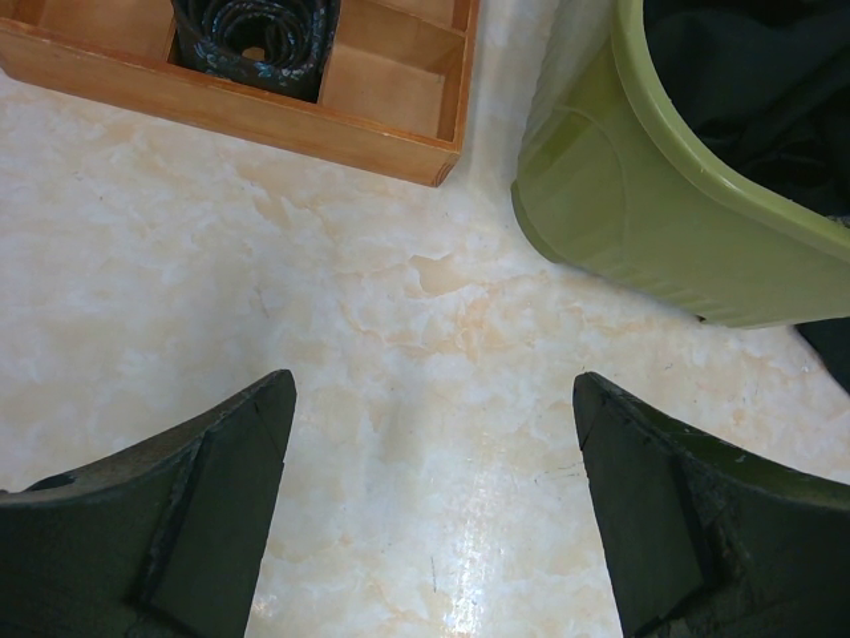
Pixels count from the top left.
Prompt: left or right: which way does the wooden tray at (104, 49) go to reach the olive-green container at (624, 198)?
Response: right

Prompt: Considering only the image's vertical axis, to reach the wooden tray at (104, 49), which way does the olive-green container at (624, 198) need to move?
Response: up

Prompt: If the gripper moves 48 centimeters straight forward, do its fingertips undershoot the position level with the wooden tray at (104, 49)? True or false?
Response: False.

